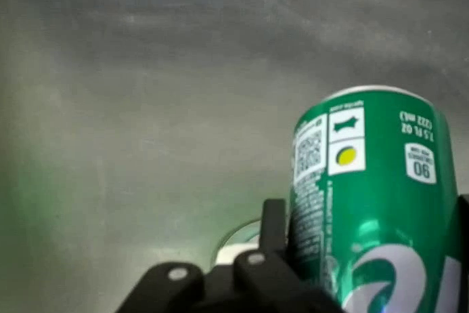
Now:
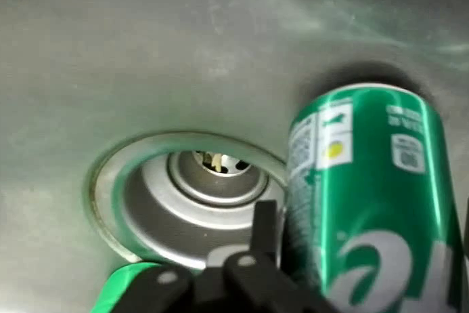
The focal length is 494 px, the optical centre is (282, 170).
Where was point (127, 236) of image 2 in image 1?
hidden
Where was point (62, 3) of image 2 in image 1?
[225, 147]
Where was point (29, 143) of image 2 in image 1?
[185, 225]
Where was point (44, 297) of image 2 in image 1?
out of view
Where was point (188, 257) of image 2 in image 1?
hidden
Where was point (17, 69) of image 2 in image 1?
[189, 182]
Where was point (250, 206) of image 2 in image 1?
hidden
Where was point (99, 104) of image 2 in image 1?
[234, 201]
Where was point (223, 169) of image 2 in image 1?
hidden
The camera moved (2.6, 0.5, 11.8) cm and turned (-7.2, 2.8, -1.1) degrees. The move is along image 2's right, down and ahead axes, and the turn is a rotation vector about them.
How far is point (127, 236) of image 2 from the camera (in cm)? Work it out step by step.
Match in image 1: hidden, so can't triangulate
Estimated depth ≈ 26.4 cm
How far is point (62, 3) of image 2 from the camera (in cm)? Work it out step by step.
Match in image 1: (225, 147)
Lens distortion: small
Corrected for the turn = (225, 147) rotated by (7.2, -2.8, 1.1) degrees = (200, 82)
Parallax in x = 200 − 62 = 138 px
Pixels from centre = 200 − 282 = -82 px
Depth = (focal length × move right − pixels from centre × move ahead) / parallax = (494 × 2.6 − (-82) × 11.8) / 138 = (1284.4 − (-967.6)) / 138 = 2252 / 138 = 16.3 cm
